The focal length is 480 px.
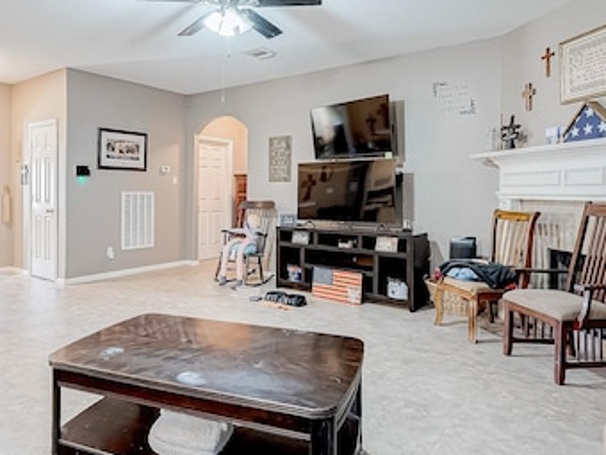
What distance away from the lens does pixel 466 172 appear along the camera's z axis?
515cm

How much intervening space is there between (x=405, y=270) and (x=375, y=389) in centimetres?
224

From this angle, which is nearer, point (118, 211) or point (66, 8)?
point (66, 8)

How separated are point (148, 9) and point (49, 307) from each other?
2983 millimetres

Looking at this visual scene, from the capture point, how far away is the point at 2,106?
6088 mm

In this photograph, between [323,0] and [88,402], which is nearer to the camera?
[88,402]

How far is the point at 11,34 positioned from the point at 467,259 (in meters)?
4.78

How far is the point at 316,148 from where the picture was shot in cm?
585

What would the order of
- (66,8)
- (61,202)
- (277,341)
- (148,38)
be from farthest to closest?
(61,202) > (148,38) > (66,8) > (277,341)

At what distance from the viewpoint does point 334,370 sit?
1.92m

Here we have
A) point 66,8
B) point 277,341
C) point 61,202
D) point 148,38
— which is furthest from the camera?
point 61,202

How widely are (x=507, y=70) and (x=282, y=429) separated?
14.0 ft

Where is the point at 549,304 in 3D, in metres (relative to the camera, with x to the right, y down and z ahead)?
(1.53, 0.46, 3.32)

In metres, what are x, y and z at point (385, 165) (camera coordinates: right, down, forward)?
(0.85, -0.69, 5.26)

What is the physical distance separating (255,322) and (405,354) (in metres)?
1.31

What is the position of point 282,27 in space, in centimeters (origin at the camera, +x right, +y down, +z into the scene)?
(-20, -184, 428)

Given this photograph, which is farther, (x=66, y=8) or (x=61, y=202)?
(x=61, y=202)

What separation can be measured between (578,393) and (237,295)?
10.7 feet

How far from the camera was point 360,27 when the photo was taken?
14.3ft

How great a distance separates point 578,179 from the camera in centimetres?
385

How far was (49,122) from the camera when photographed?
223 inches

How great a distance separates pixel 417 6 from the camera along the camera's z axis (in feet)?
12.8

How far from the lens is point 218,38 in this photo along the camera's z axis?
4.52 meters
